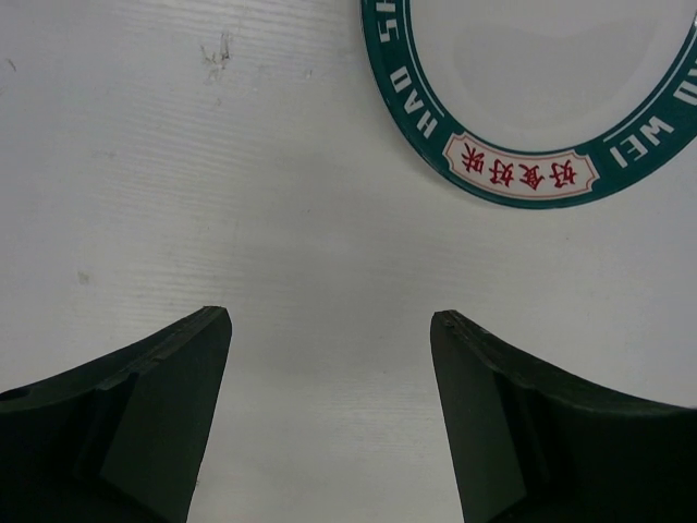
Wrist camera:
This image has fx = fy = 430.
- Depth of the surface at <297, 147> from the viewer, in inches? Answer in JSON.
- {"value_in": 8.7}
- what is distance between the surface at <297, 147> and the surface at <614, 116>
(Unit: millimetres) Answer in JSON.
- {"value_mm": 174}
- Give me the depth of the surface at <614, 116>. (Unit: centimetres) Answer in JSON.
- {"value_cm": 23.0}
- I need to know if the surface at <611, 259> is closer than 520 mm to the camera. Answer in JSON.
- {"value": true}
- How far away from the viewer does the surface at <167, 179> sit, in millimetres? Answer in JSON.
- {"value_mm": 217}
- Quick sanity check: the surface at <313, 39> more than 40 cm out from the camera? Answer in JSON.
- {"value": false}
